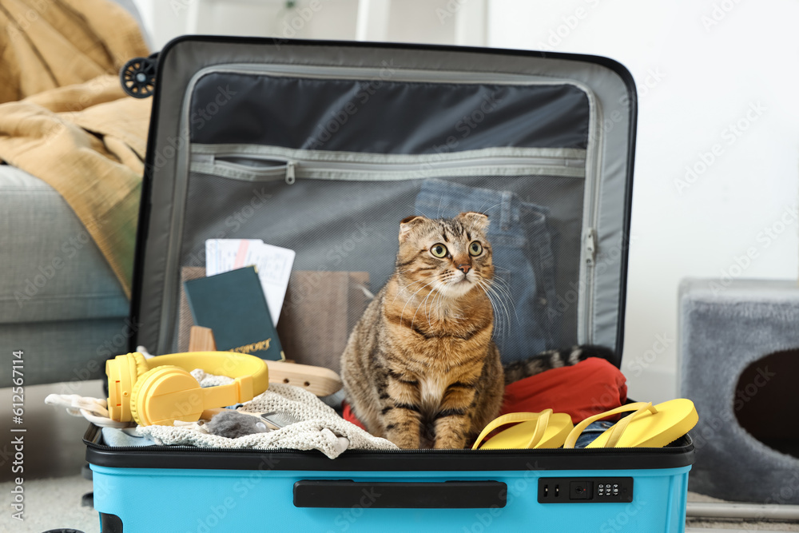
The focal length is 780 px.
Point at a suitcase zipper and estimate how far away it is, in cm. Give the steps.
Location: (369, 169)
Opposite edges: (193, 169), (583, 162)
Span in pixels = √((583 − 193)² + (169 − 162)²) = 390 px
True span ≈ 58.9 cm
Distance = focal length × true span ÷ span in pixels = 780 × 58.9 ÷ 390 = 117.8 cm
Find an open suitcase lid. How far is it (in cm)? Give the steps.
Location: (389, 133)
Opposite edges: (149, 145), (633, 157)
Span in pixels = √((633 − 149)² + (157 − 145)²) = 484 px
True span ≈ 72.3 cm
Distance = focal length × true span ÷ span in pixels = 780 × 72.3 ÷ 484 = 116.5 cm
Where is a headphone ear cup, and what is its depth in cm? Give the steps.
Location: (166, 397)
Opposite edges: (130, 401), (201, 392)
Span in pixels = √((201 − 130)² + (401 − 392)²) = 72 px
True span ≈ 7.8 cm
Distance = focal length × true span ÷ span in pixels = 780 × 7.8 ÷ 72 = 84.5 cm
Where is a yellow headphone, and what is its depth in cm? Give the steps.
Location: (179, 387)
Opposite edges: (109, 393), (268, 374)
Span in pixels = √((268 − 109)² + (393 − 374)²) = 160 px
True span ≈ 17.8 cm
Distance = focal length × true span ÷ span in pixels = 780 × 17.8 ÷ 160 = 86.8 cm
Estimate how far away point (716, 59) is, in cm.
143.2
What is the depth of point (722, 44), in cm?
142.5
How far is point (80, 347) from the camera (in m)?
1.18
